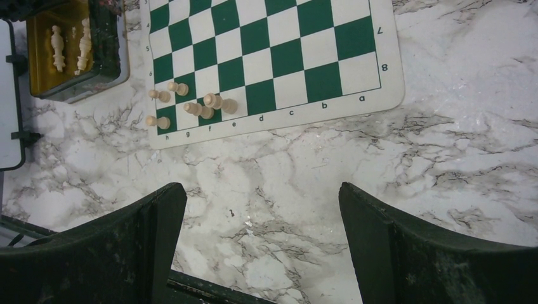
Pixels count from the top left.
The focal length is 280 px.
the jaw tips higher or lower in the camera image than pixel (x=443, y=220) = Higher
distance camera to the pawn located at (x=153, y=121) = 37 cm
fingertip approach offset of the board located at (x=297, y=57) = 19 cm
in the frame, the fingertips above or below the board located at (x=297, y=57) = Below
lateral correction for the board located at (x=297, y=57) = Right
